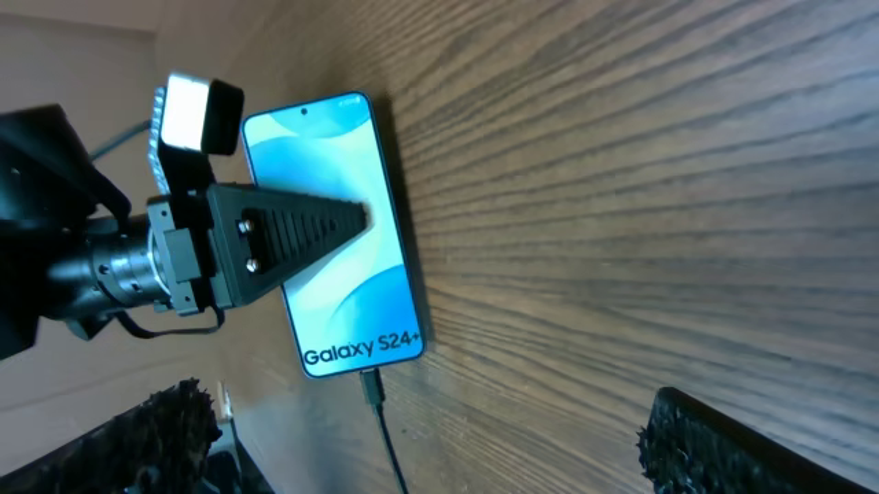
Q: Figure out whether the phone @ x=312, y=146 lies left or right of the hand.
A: Left
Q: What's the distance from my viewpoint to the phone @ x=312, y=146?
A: Approximately 245mm
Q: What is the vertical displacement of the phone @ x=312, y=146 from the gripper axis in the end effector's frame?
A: Up 19mm
